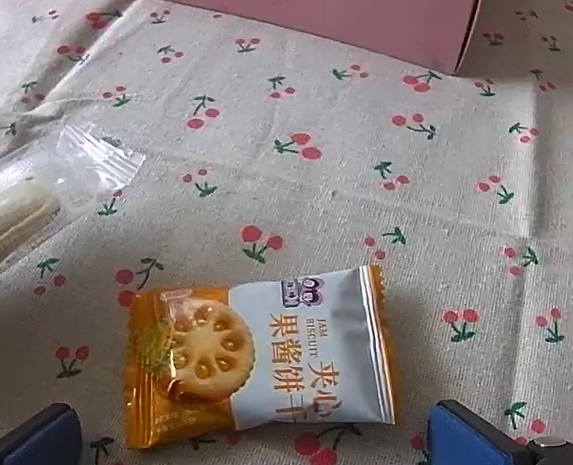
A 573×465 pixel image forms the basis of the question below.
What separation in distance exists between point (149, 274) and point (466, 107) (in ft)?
0.463

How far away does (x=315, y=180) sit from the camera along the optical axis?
204 mm

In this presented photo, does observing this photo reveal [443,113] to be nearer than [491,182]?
No

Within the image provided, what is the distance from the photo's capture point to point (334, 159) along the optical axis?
0.210 metres

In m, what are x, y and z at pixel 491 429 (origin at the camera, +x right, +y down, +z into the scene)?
(0.041, 0.038, 0.107)

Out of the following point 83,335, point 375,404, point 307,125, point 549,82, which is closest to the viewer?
point 375,404

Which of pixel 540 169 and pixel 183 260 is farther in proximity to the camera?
pixel 540 169

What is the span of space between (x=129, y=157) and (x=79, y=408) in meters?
0.095

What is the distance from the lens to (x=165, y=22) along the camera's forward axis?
0.261m

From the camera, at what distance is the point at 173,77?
238mm

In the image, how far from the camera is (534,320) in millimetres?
172

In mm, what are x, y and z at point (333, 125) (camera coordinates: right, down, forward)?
(18, -40, 221)

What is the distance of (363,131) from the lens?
21.9cm

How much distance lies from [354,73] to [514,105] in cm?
6.8

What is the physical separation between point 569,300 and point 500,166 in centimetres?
5.9

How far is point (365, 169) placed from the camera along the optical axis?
0.207 meters

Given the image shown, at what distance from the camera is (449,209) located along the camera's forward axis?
0.197m

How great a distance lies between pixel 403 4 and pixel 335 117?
0.057 meters

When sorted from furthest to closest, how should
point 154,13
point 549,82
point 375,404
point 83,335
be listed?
point 154,13
point 549,82
point 83,335
point 375,404

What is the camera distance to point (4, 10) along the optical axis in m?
0.269

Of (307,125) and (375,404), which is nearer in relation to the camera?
(375,404)

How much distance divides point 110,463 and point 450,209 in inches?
5.29

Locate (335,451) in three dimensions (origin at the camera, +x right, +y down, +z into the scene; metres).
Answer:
(0.013, 0.057, 0.148)
